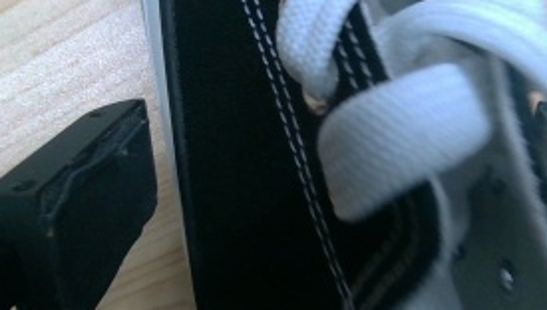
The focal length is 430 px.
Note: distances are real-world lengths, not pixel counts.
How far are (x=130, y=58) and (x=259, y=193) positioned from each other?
0.240 ft

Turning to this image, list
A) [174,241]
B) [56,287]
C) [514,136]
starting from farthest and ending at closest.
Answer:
1. [174,241]
2. [56,287]
3. [514,136]

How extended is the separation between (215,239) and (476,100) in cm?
5.0

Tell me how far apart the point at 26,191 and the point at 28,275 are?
0.042 ft

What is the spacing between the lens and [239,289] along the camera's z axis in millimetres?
79

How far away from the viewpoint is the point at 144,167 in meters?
0.091

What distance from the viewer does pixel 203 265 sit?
81 mm

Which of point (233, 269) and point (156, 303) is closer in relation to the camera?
point (233, 269)

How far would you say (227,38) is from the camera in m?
0.069

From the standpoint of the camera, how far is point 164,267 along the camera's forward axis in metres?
0.127

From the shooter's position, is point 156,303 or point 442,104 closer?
point 442,104

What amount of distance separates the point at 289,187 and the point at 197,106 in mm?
22

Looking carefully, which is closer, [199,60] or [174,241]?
[199,60]

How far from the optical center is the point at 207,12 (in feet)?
0.230

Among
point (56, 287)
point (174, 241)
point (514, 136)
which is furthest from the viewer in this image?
point (174, 241)

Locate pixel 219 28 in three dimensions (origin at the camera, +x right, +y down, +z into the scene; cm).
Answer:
(-0.9, -2.0, 7.0)

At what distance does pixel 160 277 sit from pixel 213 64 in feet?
0.253

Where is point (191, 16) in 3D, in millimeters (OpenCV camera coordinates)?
(-13, -23, 72)

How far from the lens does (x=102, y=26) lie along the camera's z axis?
0.123m

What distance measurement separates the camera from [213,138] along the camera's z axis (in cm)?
7.5

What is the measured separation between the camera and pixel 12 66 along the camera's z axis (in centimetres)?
12.2

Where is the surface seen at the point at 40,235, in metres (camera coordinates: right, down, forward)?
(-0.033, 0.011, 0.065)
